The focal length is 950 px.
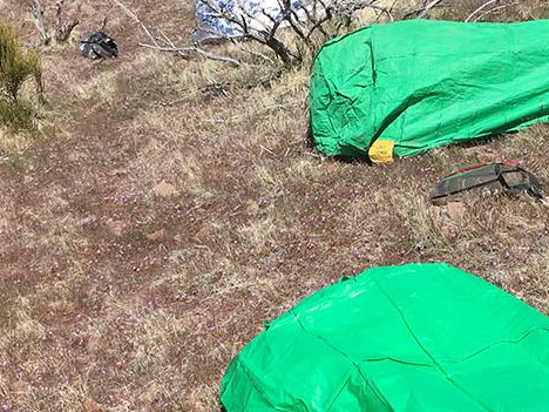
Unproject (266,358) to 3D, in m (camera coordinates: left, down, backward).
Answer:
(0.04, 0.77, -4.80)

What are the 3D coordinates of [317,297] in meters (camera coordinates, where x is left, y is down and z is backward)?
(-0.23, 0.49, -5.05)

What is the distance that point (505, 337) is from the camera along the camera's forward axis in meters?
4.35

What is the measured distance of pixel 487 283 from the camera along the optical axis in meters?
4.93

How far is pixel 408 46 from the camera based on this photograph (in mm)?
7459

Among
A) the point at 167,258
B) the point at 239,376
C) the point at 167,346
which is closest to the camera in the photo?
the point at 239,376

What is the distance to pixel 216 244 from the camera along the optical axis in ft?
23.2

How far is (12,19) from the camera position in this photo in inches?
555

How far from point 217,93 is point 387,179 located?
121 inches

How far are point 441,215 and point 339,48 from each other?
74.5 inches

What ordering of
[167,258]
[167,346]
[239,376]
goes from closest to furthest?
[239,376] < [167,346] < [167,258]

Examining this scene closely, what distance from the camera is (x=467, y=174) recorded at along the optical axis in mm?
6717

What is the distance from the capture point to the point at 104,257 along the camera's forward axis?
7.35 metres

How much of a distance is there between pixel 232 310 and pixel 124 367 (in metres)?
0.77

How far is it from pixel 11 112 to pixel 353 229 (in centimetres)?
464

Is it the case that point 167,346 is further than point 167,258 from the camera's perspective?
No

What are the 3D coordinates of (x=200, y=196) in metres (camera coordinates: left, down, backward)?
(0.59, -0.07, -7.88)

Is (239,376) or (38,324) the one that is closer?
(239,376)

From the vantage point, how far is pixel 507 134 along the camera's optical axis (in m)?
7.38

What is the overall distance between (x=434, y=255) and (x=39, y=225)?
11.6 feet

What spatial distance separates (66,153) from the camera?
945cm

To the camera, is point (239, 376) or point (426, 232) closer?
point (239, 376)

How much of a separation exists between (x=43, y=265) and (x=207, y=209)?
1290 mm
